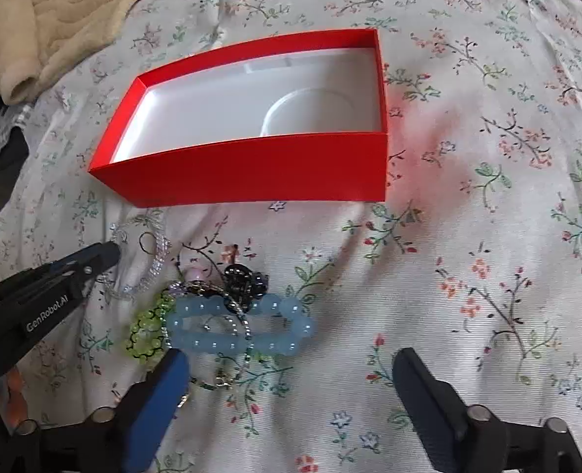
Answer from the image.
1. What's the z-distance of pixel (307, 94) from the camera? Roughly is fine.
0.16 metres.
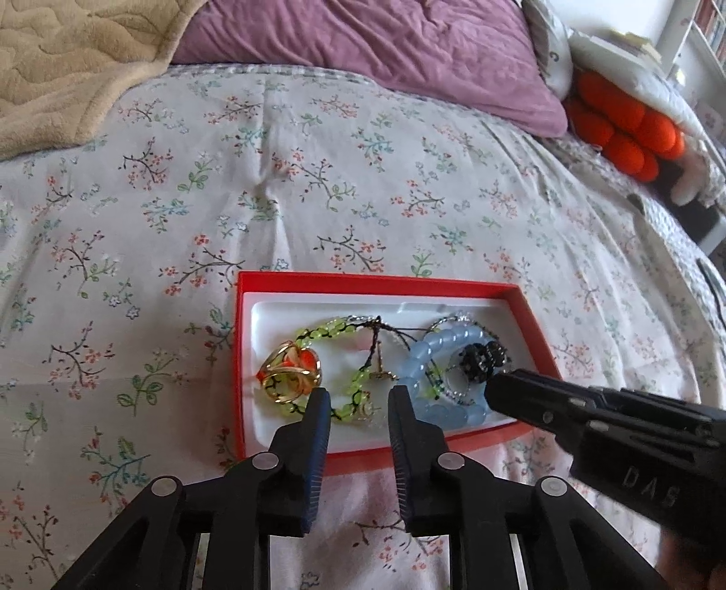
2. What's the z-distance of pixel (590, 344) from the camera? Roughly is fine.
0.27 metres.
